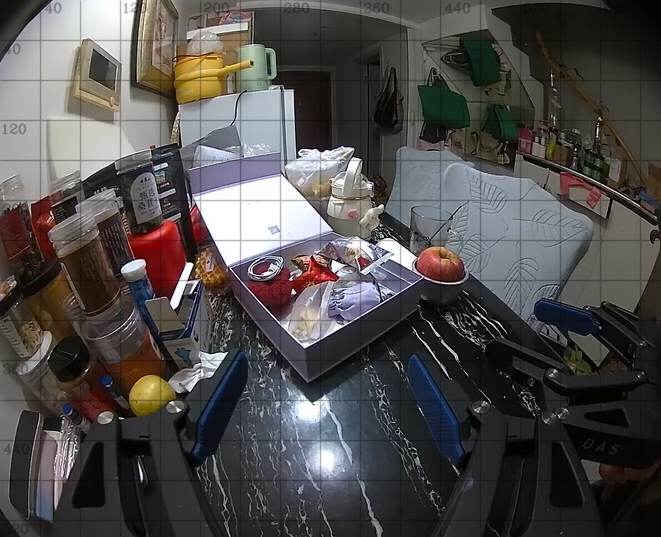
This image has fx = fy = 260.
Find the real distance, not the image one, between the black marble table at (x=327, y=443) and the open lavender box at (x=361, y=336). Roughly 140 mm.
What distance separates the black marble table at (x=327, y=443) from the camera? Approximately 219 mm.
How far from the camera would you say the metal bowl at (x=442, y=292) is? Depth: 381 mm.
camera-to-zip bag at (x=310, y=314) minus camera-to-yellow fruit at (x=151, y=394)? By about 136 mm.
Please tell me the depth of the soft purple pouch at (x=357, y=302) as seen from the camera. Estimated at 351 mm.
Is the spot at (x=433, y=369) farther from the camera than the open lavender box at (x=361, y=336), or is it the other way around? The open lavender box at (x=361, y=336) is the more distant one.
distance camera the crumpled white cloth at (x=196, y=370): Somewhere near 272 mm.
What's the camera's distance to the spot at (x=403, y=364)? 307 mm.
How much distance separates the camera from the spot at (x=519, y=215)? That's 496 mm.
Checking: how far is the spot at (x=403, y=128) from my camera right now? The camera is 1980 mm from the spot at (x=403, y=128).
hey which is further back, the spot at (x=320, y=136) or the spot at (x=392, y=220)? The more distant is the spot at (x=320, y=136).
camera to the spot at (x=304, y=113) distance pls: Its depth is about 3381 mm.
